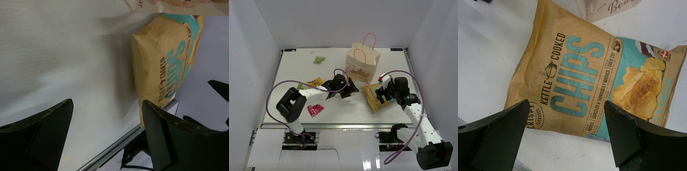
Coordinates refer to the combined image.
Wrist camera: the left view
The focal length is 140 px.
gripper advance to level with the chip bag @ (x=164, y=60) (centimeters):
8.8
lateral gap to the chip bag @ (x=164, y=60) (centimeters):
right by 8.7
